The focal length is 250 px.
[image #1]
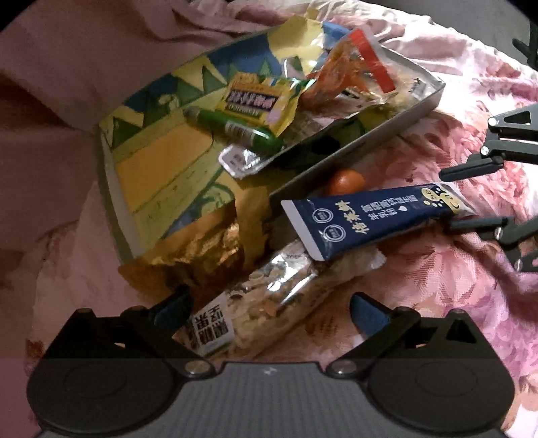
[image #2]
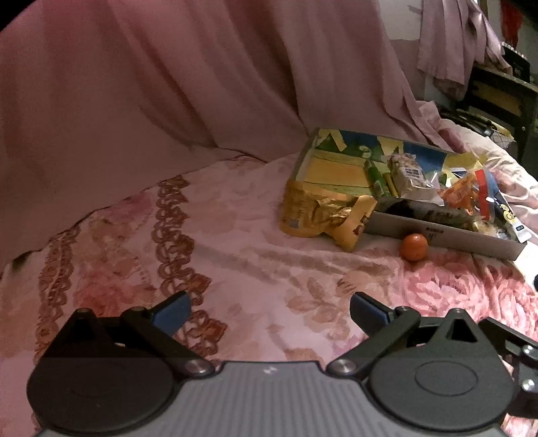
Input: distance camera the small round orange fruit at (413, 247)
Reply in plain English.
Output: Depth: 24.2 cm.
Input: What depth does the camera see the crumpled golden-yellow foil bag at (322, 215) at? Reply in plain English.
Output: Roughly 26.5 cm from the viewpoint.
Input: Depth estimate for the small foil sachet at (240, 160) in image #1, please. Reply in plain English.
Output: Maybe 20.7 cm.
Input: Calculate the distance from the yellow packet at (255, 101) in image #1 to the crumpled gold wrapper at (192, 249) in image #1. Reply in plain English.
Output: Just about 14.2 cm.
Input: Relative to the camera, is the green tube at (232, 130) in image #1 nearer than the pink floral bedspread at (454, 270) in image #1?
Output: no
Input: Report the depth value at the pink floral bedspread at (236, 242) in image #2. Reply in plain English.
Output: Looks like 26.8 cm.
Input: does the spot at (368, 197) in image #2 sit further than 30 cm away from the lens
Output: no
